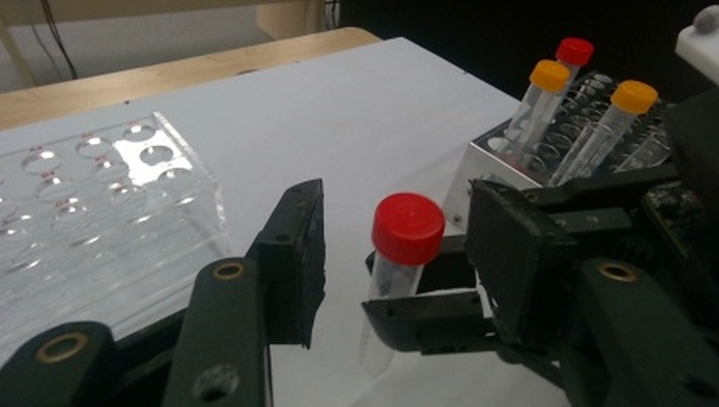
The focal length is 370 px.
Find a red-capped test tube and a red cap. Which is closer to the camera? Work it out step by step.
Red-capped test tube: at (407, 228), depth ≈ 11.0 cm
Red cap: at (575, 50), depth ≈ 24.7 cm
Compare the depths: 11.0 < 24.7
Closer: red-capped test tube
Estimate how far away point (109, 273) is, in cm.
19.1
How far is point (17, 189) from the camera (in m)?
0.18
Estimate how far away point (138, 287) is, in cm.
21.2
